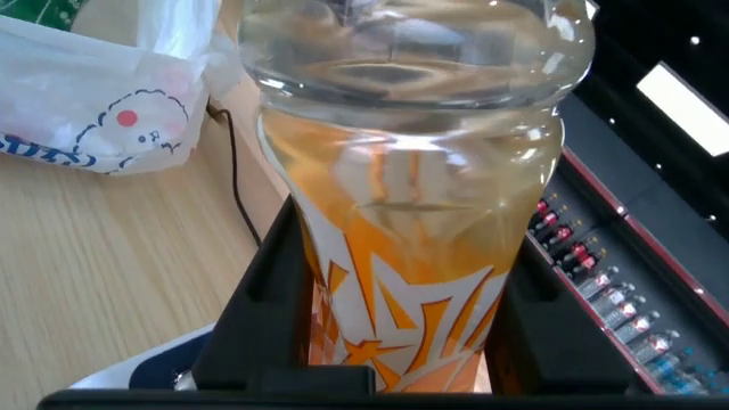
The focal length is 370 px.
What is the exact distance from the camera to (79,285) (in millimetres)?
165

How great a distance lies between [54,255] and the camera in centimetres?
16.4

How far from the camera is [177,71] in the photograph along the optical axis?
0.25 m

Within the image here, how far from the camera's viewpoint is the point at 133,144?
24.0cm

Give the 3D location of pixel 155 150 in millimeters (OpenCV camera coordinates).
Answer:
(-144, -39, 256)

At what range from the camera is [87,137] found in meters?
0.22

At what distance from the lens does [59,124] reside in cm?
20.9

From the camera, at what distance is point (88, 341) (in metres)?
0.15

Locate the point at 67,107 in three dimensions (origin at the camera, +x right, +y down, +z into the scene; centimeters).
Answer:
(-16.7, -5.7, 20.8)

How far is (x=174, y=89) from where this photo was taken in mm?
252

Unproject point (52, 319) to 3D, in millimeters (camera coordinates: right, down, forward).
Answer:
(-123, 45, 147)

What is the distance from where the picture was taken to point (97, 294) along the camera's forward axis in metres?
0.17
